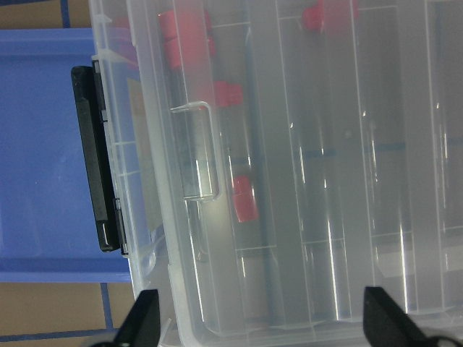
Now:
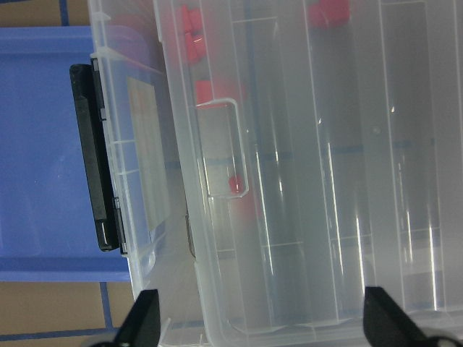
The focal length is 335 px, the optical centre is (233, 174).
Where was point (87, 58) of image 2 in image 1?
[89, 60]
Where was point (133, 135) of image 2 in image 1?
[134, 136]
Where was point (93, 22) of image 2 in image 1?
[95, 24]
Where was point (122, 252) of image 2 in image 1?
[123, 253]
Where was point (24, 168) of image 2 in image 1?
[26, 169]
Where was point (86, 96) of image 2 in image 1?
[87, 98]
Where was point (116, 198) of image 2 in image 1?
[117, 199]
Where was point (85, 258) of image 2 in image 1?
[85, 259]
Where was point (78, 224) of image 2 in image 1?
[79, 225]
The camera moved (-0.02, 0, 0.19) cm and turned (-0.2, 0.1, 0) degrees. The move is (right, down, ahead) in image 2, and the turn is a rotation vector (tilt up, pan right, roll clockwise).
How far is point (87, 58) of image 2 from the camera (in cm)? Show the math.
Same point in image 1: (89, 60)
Lens distortion: small
Without the rotation = (89, 60) rotated by (0.2, -0.1, 0) degrees = (88, 59)
Parallax in x = 88 - 87 = 1 px, too small to triangulate
Depth by eye ≈ 44.8 cm
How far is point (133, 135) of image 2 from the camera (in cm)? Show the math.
Same point in image 1: (134, 136)
Lens distortion: small
Without the rotation = (134, 136) rotated by (0.2, -0.1, 0) degrees = (133, 135)
Parallax in x = 133 - 133 = 0 px, too small to triangulate
Depth by eye ≈ 31.1 cm
